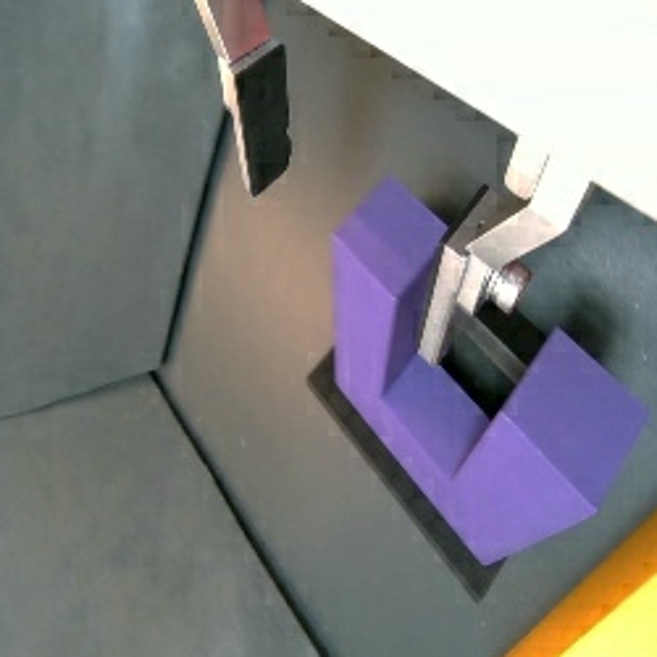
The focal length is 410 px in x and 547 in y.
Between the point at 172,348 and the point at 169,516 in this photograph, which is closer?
the point at 169,516

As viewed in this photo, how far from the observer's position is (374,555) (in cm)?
26.7

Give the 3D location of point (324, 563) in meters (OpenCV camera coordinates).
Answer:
(-0.003, 0.127, 0.294)

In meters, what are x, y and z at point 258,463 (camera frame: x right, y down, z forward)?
(-0.055, 0.080, 0.321)

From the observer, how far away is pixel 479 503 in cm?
16.1

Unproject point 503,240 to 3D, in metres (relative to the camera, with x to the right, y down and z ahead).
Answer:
(0.042, -0.016, 0.098)

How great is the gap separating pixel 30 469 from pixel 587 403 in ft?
1.424

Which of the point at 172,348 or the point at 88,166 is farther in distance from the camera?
the point at 172,348

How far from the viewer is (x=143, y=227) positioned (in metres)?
0.316

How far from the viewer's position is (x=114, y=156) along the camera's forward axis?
0.960 ft

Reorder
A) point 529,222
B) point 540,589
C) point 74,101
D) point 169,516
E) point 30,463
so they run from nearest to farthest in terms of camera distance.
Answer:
point 529,222
point 540,589
point 74,101
point 169,516
point 30,463

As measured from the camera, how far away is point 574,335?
0.187m

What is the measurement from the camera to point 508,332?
170 mm

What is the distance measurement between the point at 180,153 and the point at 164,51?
0.051 m

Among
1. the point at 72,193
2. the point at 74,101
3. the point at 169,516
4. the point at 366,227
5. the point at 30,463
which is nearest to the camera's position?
the point at 366,227

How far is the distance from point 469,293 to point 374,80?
5.90 inches

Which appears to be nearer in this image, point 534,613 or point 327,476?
point 534,613

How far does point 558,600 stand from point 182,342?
0.303 m

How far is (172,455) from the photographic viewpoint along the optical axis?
0.358 meters

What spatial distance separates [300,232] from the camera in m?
0.269

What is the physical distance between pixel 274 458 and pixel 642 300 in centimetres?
23.5

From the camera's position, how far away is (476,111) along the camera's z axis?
199 millimetres

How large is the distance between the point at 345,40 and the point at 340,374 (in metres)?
0.143
